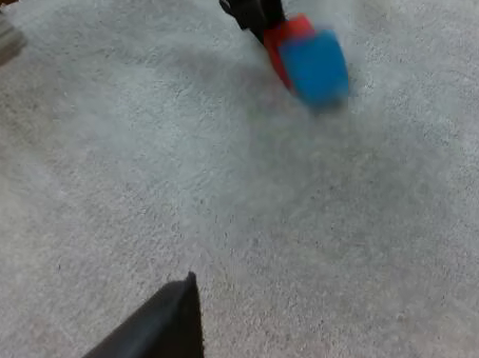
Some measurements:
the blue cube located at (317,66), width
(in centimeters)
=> 4.5cm
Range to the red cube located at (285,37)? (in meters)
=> Approximately 0.505m.
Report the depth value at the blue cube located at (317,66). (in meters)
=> Roughly 0.485m.
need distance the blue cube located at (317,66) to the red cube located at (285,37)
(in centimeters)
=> ~4.1cm
